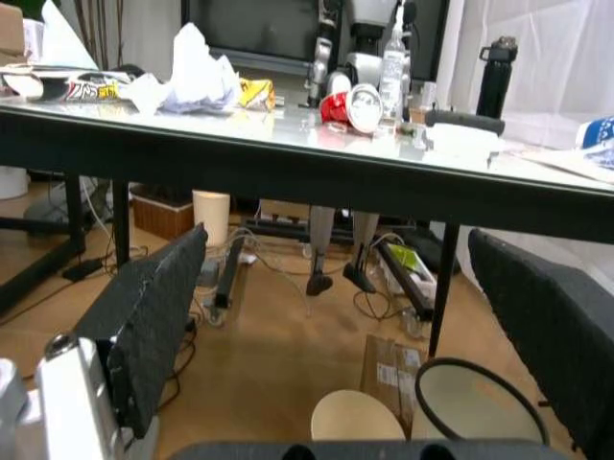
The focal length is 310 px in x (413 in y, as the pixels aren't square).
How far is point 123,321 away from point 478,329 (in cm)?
193.9

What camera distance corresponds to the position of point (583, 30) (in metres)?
1.37

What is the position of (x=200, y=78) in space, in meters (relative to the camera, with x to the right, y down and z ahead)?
(-0.146, -0.159, 0.427)

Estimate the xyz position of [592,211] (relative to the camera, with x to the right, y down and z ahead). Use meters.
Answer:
(0.298, -0.016, 0.321)

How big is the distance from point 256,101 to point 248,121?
193 mm

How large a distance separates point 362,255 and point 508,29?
1.34 metres

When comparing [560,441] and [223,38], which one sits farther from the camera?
[223,38]

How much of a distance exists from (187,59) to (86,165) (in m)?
0.20

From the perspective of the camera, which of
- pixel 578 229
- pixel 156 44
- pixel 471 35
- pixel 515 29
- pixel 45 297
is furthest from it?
pixel 156 44

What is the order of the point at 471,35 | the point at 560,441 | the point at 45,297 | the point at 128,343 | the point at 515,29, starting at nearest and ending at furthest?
the point at 128,343 → the point at 560,441 → the point at 45,297 → the point at 515,29 → the point at 471,35

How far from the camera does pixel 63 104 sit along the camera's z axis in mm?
330

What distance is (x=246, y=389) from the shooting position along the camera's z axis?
3.822ft

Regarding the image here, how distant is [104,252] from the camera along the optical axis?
181.8 cm

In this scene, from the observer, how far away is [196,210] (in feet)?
6.65

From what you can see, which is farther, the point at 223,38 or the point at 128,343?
the point at 223,38

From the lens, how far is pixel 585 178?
1.161 feet

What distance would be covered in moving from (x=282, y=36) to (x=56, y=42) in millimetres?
2149

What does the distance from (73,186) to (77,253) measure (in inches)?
11.33

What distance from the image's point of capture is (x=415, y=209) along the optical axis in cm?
32.0

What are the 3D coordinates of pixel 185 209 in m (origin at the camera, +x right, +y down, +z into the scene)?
(-0.797, -0.112, 2.060)

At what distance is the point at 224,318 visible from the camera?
1.43m

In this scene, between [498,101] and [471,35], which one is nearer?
[498,101]

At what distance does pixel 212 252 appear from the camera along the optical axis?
6.503 feet
